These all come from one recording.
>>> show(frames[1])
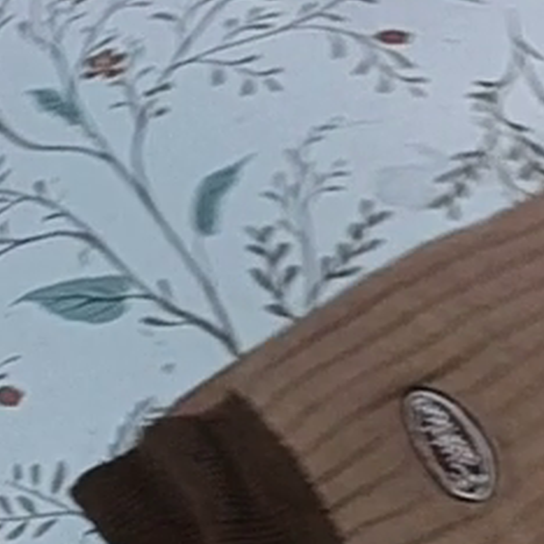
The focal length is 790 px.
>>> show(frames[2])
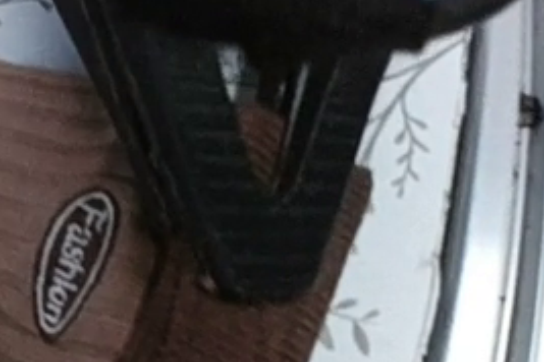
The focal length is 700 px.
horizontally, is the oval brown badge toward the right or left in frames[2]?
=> left
